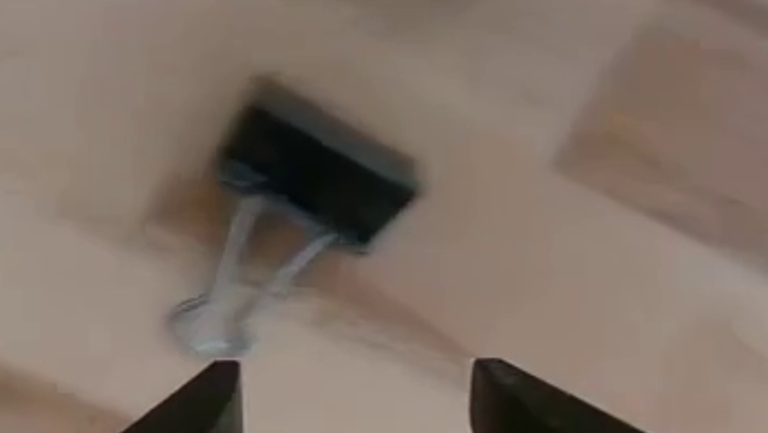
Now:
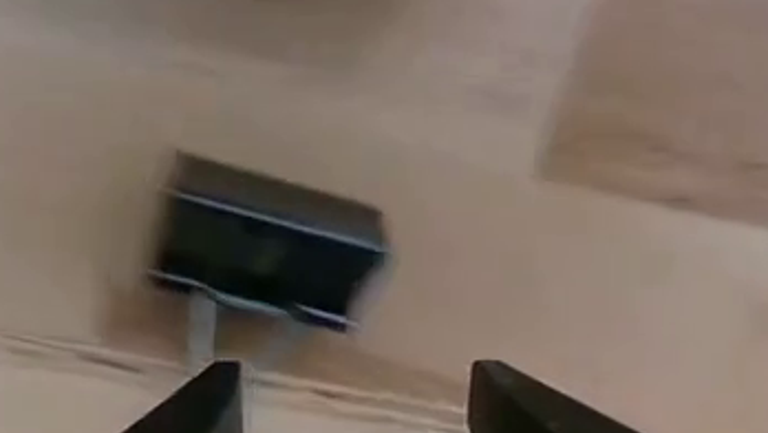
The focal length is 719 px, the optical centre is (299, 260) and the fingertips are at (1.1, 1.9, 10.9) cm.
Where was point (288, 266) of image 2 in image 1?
[329, 191]
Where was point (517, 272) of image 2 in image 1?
[515, 244]
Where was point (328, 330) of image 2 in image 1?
[346, 254]
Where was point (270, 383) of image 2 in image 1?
[282, 294]
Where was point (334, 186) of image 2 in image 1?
[384, 133]
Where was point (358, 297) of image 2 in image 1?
[381, 232]
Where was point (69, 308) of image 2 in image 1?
[132, 187]
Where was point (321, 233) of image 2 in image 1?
[367, 167]
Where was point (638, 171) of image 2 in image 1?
[635, 182]
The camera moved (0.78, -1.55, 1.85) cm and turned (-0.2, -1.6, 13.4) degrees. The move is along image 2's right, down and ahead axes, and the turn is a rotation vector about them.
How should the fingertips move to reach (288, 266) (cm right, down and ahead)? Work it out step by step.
Same point in image 1: (329, 191)
Lens distortion: small
Corrected for the turn = (329, 191) rotated by (0.2, 1.6, -13.4) degrees = (332, 181)
Disparity in y = 181 - 266 = -85 px
Pixels from centre = 181 - 260 = -79 px
Depth = (focal length × move down - pixels from centre × move ahead) / disparity = (719 × (-1.55) - (-79) × 1.85) / (-85) = (-1114.45 - (-146.15)) / (-85) = -968.3 / (-85) = 11.4 cm
Right of the camera = (x - centre x) × depth / focal length = (288 - 299) × 11.4 / 719 = -0.2 cm
Down from the camera = (y - centre y) × depth / focal length = (266 - 260) × 11.4 / 719 = 0.1 cm
From the fingertips = (right, down, depth) - fingertips = (-0.2, 0.1, 11.4) - (1.1, 1.9, 10.9) = (-1.3, -1.8, 0.5) cm
If I closed now, would that point be between the fingertips? maybe
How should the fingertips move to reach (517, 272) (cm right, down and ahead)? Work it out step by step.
Same point in image 1: (515, 244)
Lens distortion: small
Corrected for the turn = (515, 244) rotated by (0.2, 1.6, -13.4) degrees = (527, 189)
Disparity in y = 189 - 272 = -83 px
Pixels from centre = 189 - 260 = -71 px
Depth = (focal length × move down - pixels from centre × move ahead) / disparity = (719 × (-1.55) - (-71) × 1.85) / (-83) = (-1114.45 - (-131.35)) / (-83) = -983.1 / (-83) = 11.8 cm
Right of the camera = (x - centre x) × depth / focal length = (517 - 299) × 11.8 / 719 = 3.6 cm
Down from the camera = (y - centre y) × depth / focal length = (272 - 260) × 11.8 / 719 = 0.2 cm
From the fingertips = (right, down, depth) - fingertips = (3.6, 0.2, 11.8) - (1.1, 1.9, 10.9) = (2.5, -1.7, 0.9) cm
If I closed now, would that point be between the fingertips? maybe
